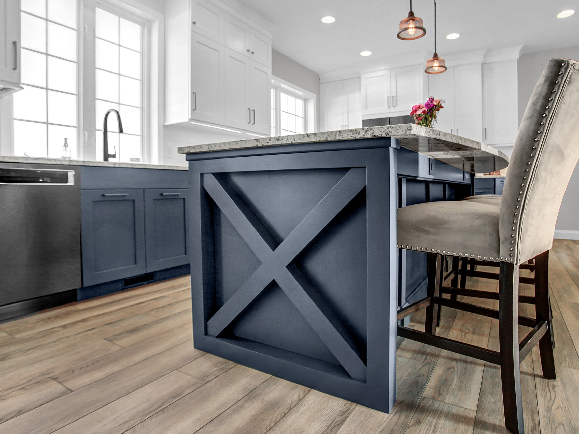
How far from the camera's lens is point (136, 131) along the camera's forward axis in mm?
3357

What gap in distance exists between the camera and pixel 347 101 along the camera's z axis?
20.2 feet

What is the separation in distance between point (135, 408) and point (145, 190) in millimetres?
1724

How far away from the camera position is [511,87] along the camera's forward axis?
16.7ft

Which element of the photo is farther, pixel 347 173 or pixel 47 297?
pixel 47 297

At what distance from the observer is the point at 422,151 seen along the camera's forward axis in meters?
1.33

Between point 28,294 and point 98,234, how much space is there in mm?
493

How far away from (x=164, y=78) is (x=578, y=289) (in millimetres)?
3869

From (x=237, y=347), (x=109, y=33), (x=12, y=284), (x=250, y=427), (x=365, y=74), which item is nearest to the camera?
(x=250, y=427)

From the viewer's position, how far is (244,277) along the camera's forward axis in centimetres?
137

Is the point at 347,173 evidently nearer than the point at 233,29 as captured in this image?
Yes

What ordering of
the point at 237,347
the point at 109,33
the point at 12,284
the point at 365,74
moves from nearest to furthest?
the point at 237,347 < the point at 12,284 < the point at 109,33 < the point at 365,74

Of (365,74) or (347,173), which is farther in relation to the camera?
(365,74)

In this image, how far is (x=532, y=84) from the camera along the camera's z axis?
5208mm

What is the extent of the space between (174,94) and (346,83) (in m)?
3.70

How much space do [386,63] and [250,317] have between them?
5.29m

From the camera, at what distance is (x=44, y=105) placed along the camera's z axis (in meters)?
2.67

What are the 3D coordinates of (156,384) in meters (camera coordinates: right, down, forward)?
(-0.46, 0.59, 1.21)

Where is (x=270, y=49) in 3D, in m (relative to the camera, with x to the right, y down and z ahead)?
(-0.23, -2.11, 4.36)

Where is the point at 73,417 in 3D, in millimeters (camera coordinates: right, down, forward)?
(-640, 595, 1030)

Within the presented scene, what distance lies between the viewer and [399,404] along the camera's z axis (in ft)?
3.54

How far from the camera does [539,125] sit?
2.81 feet

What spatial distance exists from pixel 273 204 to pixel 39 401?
0.99 m
